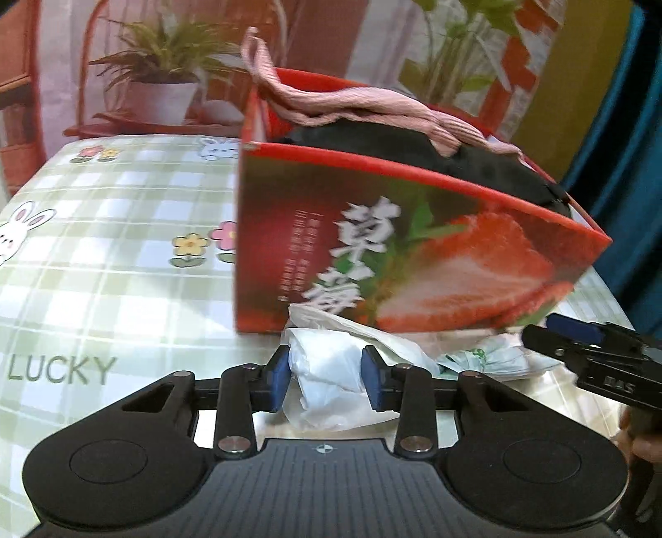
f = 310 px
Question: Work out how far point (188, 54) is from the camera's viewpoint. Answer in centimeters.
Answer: 39.8 centimetres

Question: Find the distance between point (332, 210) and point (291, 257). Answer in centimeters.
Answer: 3.4 centimetres

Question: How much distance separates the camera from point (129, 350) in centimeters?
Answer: 16.9 centimetres

